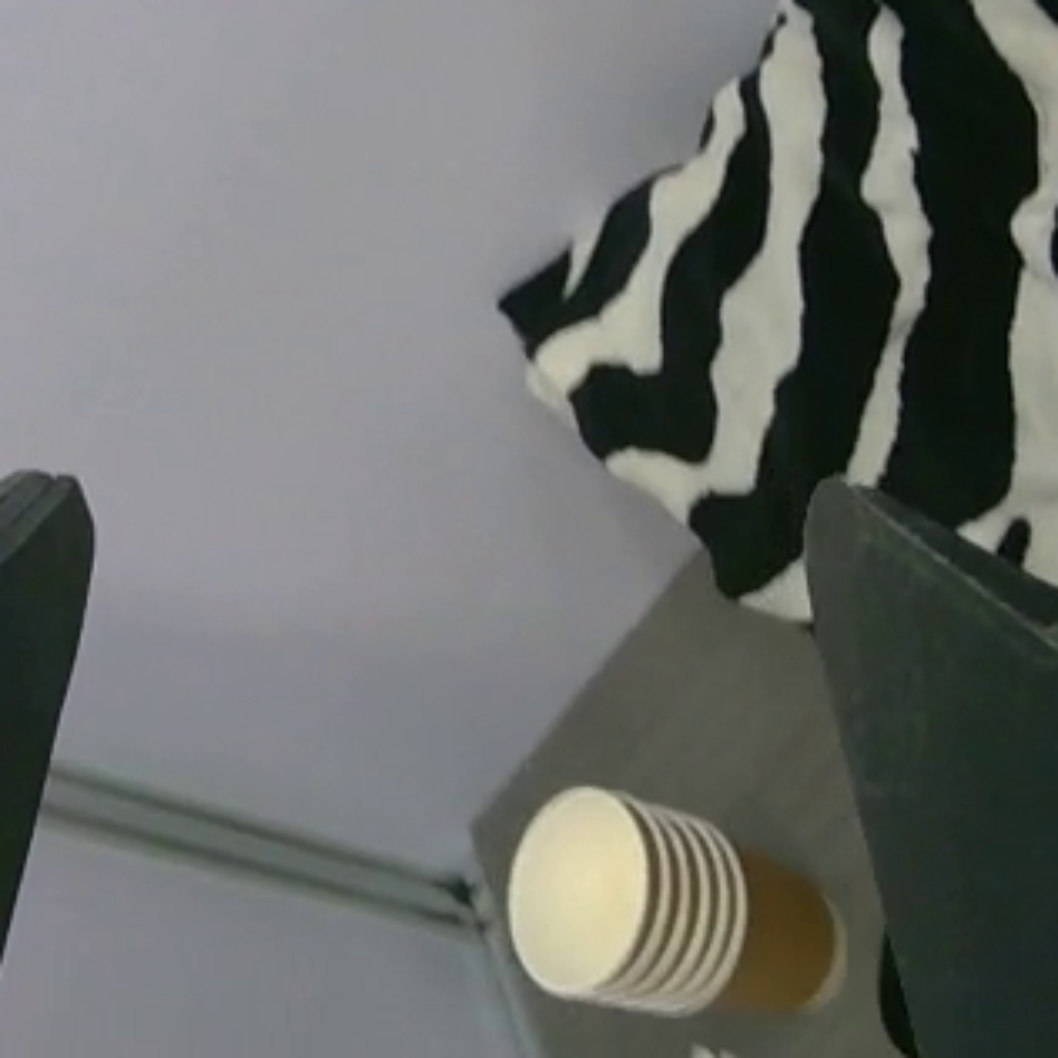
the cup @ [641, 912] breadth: 84 mm
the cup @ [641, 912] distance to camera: 562 mm
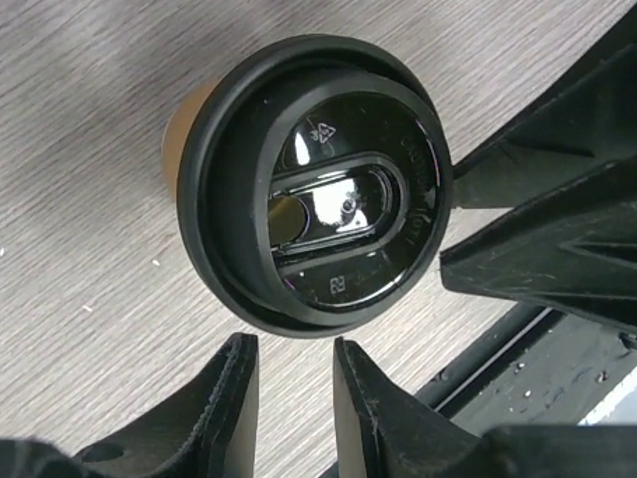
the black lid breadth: 79 mm
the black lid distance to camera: 144 mm
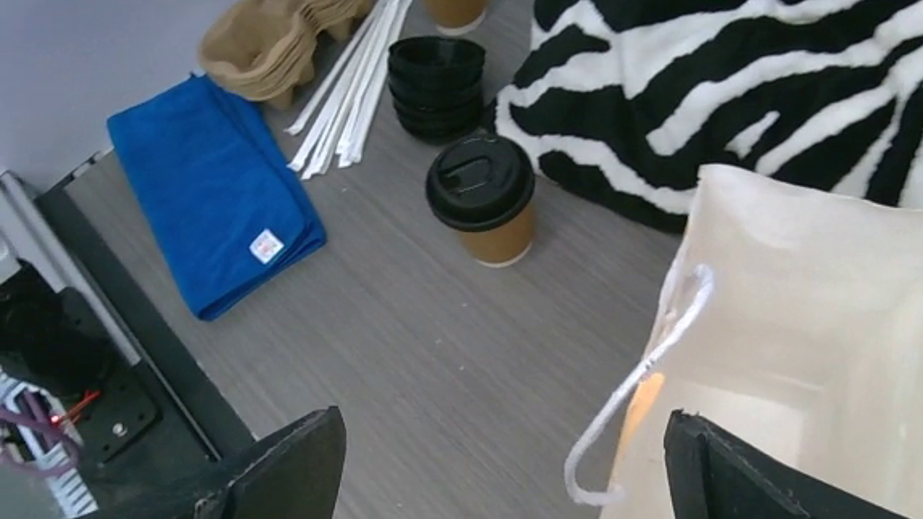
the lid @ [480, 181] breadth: 83 mm
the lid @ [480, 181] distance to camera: 489 mm
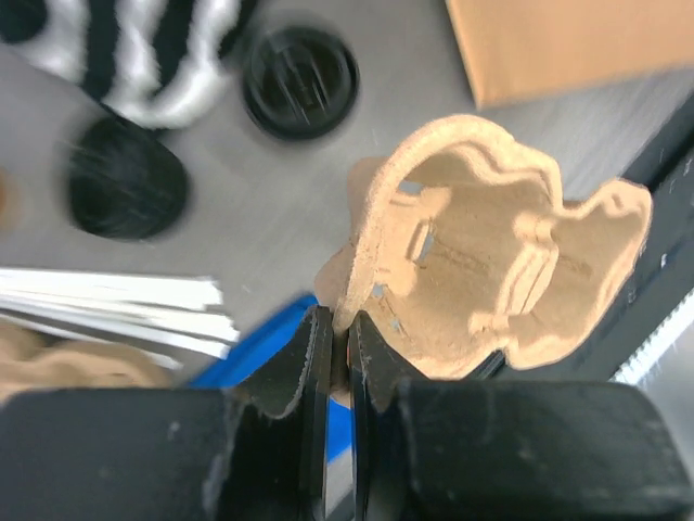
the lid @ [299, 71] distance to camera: 301 mm
